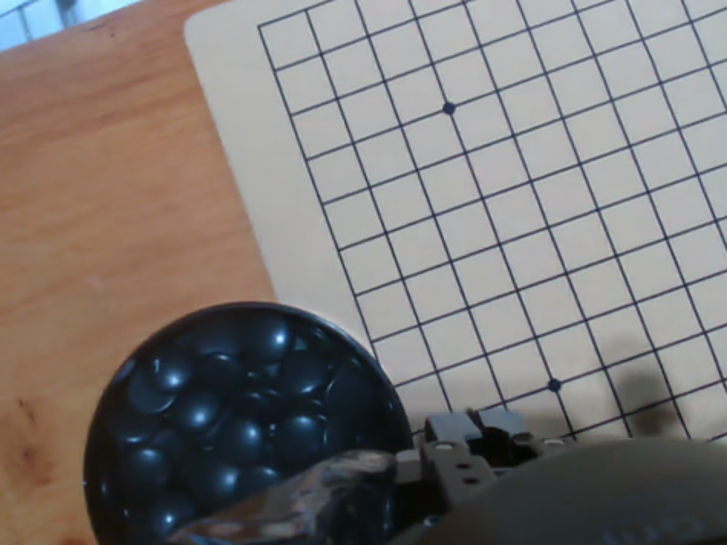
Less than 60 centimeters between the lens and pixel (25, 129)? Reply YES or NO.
YES
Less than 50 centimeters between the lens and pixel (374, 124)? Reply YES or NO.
YES
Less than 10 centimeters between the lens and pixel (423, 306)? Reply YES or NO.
NO
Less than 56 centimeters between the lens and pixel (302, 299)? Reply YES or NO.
YES
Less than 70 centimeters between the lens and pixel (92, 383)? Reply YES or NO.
YES
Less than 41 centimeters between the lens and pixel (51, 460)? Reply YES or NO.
YES
